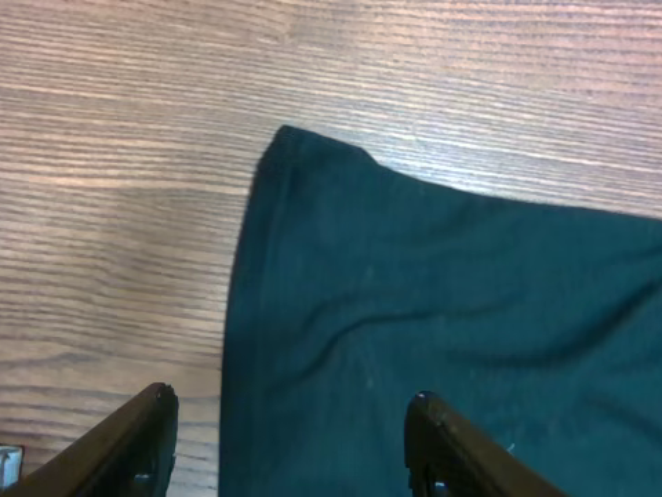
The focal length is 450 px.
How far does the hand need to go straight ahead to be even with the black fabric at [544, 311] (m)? 0.125 m.
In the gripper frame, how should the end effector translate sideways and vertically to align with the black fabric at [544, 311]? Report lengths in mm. Right by 131 mm, down by 59 mm.
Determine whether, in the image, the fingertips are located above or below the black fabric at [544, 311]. Below.
